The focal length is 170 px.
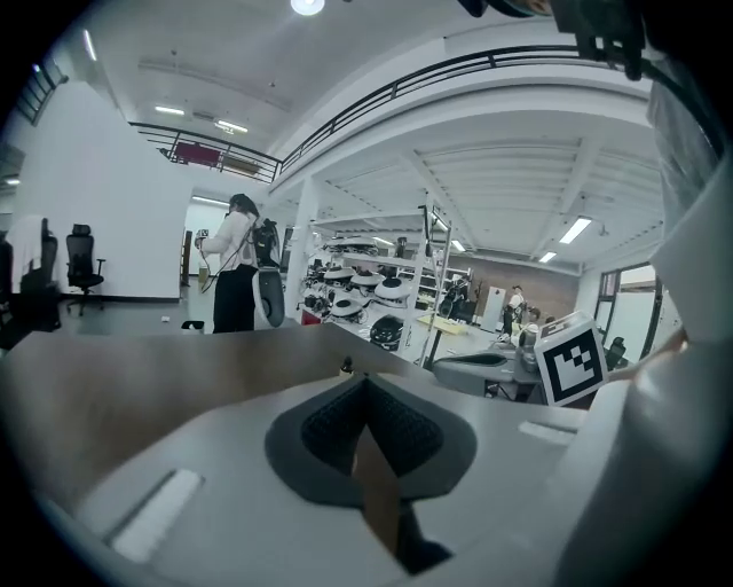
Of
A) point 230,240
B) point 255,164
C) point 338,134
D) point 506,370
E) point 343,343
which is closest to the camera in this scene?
point 506,370

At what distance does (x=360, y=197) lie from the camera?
3657mm

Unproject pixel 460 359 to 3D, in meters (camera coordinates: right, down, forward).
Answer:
(0.127, 0.091, 0.205)

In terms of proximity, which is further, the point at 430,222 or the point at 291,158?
the point at 291,158

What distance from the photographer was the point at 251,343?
461 millimetres

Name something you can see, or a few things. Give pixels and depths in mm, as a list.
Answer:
- lone bottle (347, 366): 366 mm

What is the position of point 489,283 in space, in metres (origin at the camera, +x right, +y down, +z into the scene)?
(4.055, -0.246, 4.943)

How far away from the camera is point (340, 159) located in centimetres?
188.4

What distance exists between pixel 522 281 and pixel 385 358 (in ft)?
19.98

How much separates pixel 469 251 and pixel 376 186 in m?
4.00

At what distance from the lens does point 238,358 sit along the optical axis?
1.229 feet

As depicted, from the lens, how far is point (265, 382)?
1.063ft

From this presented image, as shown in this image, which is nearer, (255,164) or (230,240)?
(230,240)

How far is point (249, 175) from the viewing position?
366.9 cm

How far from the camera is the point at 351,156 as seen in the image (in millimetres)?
1793

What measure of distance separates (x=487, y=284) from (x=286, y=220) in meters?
7.04

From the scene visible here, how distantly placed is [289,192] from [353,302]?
288.2cm

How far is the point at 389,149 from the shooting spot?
5.112 ft
